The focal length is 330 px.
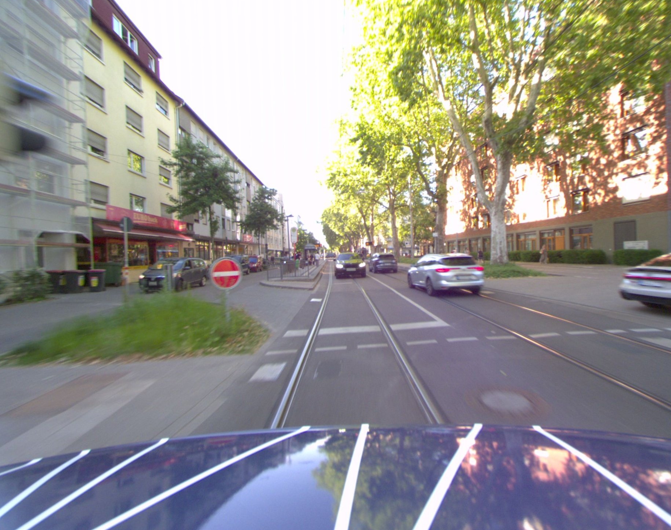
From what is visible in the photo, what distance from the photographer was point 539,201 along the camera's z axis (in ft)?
101

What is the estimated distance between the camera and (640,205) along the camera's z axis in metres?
20.1

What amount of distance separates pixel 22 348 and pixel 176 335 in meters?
3.06

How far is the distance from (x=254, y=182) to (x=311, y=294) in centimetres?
4737

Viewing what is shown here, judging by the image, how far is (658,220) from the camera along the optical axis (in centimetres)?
1893

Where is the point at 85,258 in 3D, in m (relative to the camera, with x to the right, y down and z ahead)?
(-13.89, -0.42, 20.25)

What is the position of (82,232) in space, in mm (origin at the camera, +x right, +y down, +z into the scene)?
(-12722, -1694, 18334)

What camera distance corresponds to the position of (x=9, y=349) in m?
7.16

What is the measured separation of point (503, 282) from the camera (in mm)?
14992

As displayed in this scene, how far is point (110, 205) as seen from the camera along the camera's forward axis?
67.5ft

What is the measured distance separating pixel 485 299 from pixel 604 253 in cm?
1889

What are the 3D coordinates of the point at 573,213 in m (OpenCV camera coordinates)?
(20.14, -4.38, 26.23)

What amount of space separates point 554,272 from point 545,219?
42.7 ft

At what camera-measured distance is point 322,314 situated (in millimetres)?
9697

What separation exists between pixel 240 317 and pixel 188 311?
3.83 ft

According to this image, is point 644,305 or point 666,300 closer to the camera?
point 666,300

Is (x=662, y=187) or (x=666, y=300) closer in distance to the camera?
(x=666, y=300)

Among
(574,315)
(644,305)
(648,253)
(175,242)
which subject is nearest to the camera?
(644,305)

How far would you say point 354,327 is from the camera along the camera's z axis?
24.9 ft

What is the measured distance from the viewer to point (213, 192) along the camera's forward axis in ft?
75.3

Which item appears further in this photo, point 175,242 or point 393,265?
point 175,242

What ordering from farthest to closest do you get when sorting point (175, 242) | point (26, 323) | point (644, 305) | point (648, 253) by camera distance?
point (175, 242) > point (648, 253) > point (26, 323) > point (644, 305)

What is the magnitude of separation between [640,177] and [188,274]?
91.6ft
